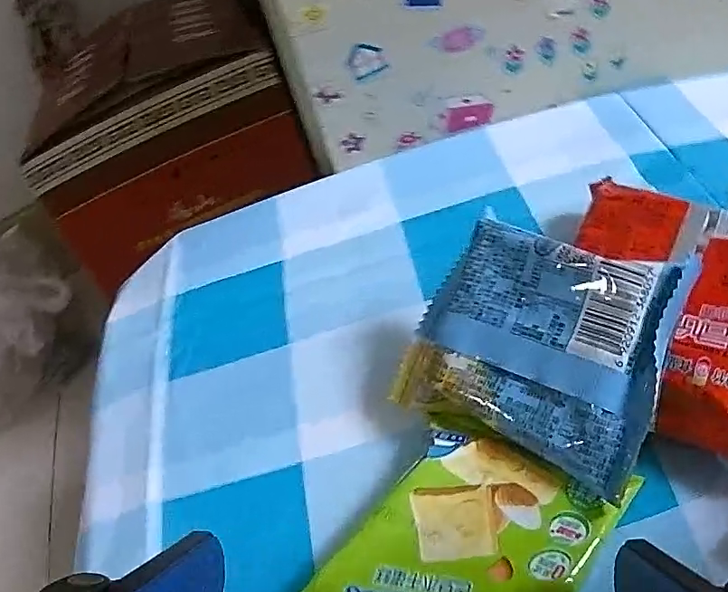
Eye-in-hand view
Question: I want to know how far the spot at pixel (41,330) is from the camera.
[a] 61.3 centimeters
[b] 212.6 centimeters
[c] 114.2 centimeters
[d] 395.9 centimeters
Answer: a

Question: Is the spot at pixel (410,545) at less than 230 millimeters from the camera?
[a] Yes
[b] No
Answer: a

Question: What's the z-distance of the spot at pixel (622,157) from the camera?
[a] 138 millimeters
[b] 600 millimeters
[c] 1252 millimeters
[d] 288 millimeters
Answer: d

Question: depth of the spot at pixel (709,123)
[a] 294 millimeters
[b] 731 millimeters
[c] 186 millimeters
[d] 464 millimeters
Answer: a

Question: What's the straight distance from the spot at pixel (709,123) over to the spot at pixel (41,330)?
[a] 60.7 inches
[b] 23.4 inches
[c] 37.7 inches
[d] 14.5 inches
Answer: b

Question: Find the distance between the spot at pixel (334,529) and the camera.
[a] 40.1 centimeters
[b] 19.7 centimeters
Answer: b

